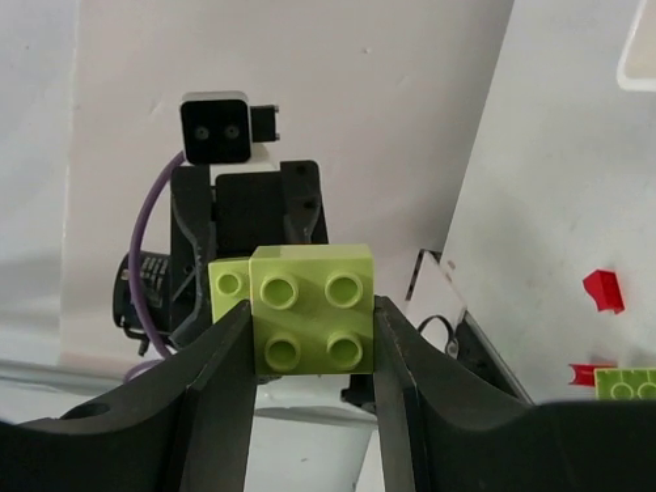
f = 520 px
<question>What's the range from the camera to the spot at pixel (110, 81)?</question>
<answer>69.4cm</answer>
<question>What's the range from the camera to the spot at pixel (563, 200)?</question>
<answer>46.8cm</answer>
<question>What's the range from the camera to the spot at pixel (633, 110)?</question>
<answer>39.4cm</answer>
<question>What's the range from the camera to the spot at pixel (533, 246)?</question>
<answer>51.0cm</answer>
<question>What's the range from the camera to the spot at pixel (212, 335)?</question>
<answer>11.2cm</answer>
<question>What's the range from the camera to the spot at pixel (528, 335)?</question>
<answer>49.3cm</answer>
